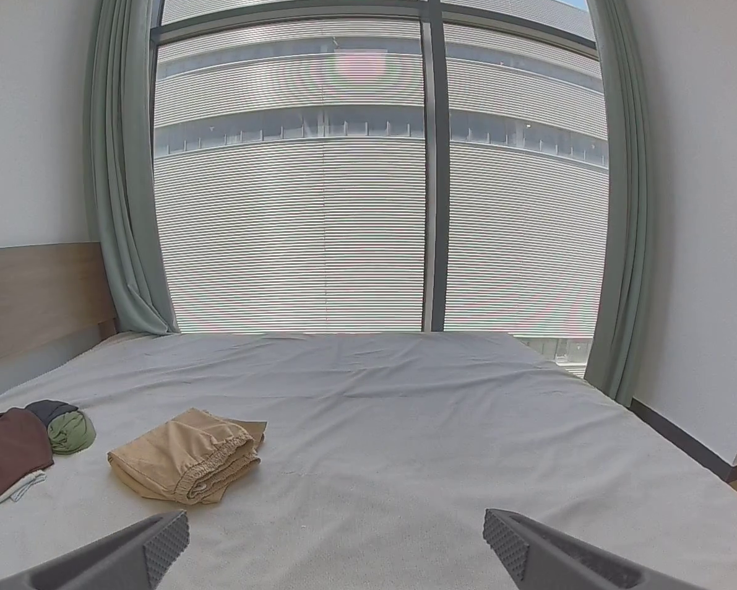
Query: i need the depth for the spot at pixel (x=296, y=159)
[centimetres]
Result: 147.5 cm
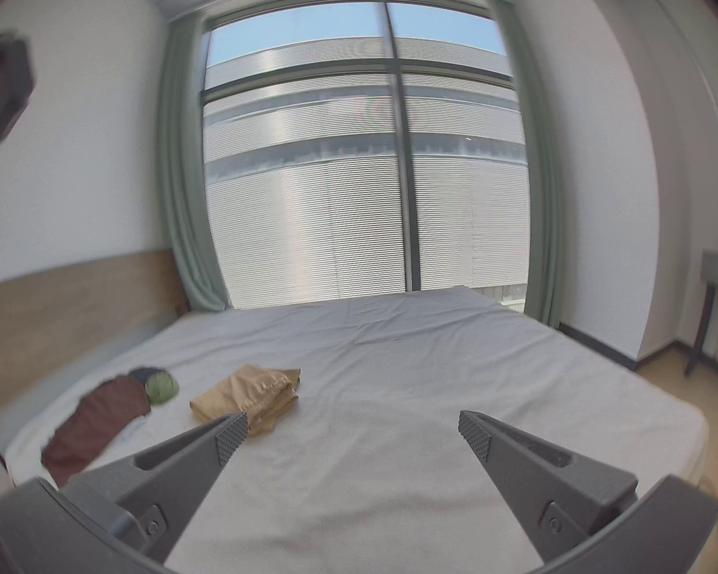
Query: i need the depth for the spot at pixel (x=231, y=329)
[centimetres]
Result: 105.8 cm
